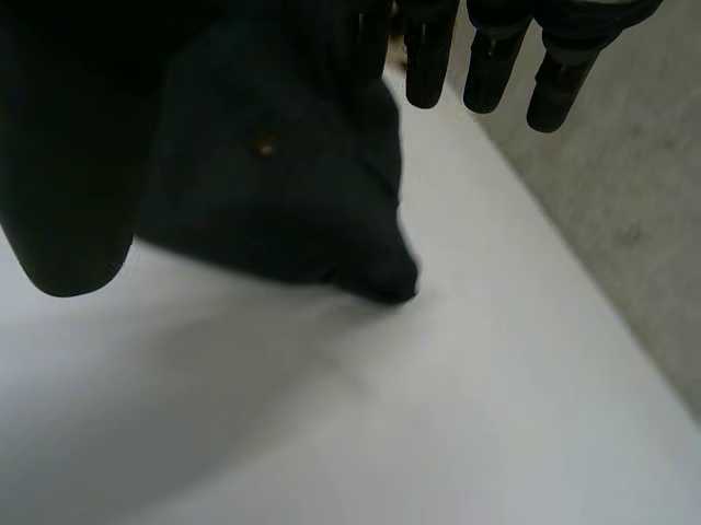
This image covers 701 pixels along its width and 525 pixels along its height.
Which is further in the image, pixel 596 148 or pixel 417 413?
pixel 596 148

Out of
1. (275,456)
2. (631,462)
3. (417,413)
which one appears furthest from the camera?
(631,462)

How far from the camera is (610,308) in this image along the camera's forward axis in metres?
0.57

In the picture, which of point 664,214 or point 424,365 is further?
point 664,214

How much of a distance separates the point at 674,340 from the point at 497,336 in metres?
0.37

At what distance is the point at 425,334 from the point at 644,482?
0.788 ft

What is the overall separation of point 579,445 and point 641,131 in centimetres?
43.4

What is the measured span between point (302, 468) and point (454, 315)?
17.1 centimetres

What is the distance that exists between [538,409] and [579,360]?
0.409ft

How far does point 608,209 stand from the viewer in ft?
1.91

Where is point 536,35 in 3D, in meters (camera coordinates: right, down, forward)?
(0.276, -0.326, 0.624)

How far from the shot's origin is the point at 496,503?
0.769 ft

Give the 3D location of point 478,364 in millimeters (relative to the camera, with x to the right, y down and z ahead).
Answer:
(91, 73, 297)

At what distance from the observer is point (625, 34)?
0.55 m

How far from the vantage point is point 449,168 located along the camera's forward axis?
51.3cm

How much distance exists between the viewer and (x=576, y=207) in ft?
2.00

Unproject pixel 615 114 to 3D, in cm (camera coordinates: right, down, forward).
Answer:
(35.7, -19.3, 56.8)

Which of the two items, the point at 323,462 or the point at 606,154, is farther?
the point at 606,154

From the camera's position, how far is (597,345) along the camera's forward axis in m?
0.46

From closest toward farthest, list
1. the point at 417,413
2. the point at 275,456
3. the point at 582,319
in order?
the point at 275,456 → the point at 417,413 → the point at 582,319

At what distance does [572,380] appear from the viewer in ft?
1.22

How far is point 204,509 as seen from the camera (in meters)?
0.16

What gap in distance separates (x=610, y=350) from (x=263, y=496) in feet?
1.45
